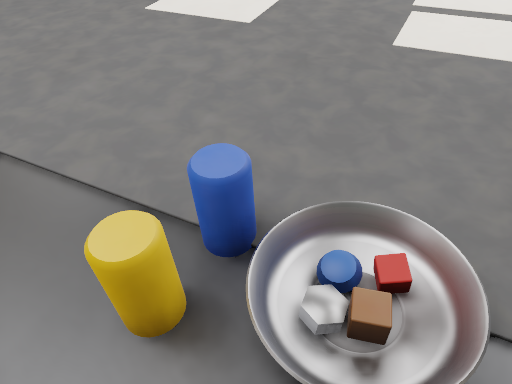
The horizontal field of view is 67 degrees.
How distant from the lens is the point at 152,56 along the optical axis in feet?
2.336

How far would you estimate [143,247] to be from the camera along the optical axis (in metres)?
0.265

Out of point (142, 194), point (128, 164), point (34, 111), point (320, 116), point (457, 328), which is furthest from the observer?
point (34, 111)

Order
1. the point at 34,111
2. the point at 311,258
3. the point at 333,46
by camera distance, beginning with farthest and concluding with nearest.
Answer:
the point at 333,46 > the point at 34,111 > the point at 311,258

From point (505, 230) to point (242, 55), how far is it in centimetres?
50.3

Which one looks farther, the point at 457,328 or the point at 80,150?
the point at 80,150

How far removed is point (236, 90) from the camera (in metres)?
0.605

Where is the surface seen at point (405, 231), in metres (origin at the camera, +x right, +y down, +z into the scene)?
(0.135, 0.036, 0.349)

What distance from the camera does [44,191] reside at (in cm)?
46.4

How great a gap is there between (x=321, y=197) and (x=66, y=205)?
0.291 m

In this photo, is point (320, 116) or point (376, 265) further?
point (320, 116)

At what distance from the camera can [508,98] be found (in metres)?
0.548

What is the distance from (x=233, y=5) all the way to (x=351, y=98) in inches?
18.59

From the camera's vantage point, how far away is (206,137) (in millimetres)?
517

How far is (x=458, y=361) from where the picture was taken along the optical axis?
266 millimetres

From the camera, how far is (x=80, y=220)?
16.77 inches

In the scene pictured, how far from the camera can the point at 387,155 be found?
18.51 inches

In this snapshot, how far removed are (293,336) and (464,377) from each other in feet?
0.388

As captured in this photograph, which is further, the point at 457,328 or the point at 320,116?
the point at 320,116

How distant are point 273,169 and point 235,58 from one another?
31.4cm

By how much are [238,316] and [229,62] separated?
18.94 inches

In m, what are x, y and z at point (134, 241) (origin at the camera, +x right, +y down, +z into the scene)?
(-0.085, 0.035, 0.269)

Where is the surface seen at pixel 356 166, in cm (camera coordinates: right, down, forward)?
(11.9, -3.0, 45.8)
